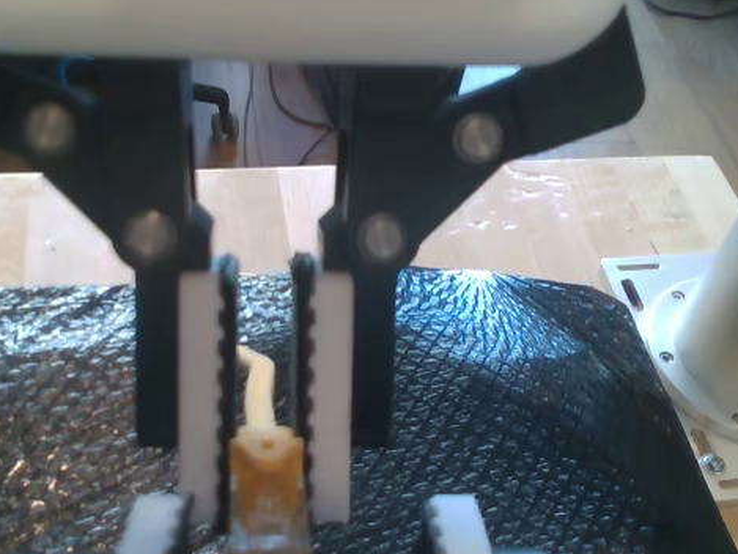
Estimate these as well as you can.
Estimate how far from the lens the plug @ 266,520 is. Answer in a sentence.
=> I'd say 13.5 cm.
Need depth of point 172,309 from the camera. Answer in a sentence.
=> I'd estimate 13.8 cm.
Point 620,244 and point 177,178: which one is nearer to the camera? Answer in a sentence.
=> The closer one is point 177,178.
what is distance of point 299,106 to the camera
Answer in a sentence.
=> It's 199.5 cm away.
